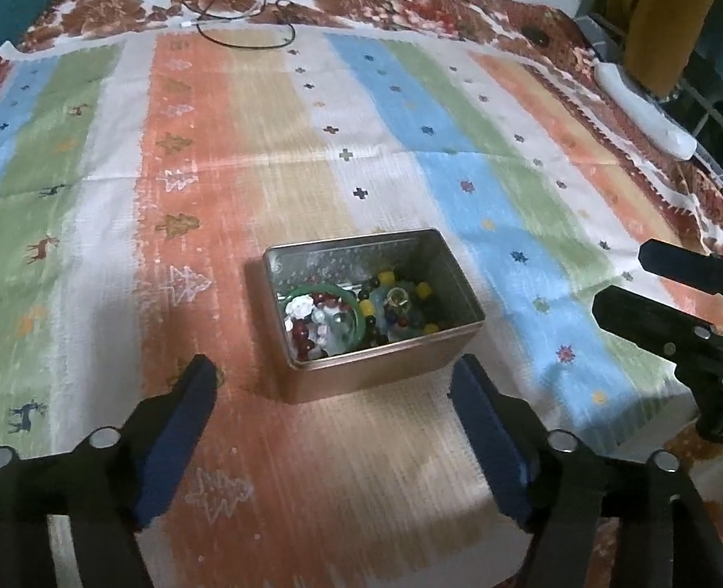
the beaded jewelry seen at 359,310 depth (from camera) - 30.7cm
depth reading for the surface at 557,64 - 90.5cm
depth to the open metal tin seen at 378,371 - 26.8cm
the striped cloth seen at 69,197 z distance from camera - 30.9cm
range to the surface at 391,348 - 24.6cm
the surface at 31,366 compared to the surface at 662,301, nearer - The surface at 31,366
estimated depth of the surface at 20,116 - 35.3cm
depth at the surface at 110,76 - 43.1cm
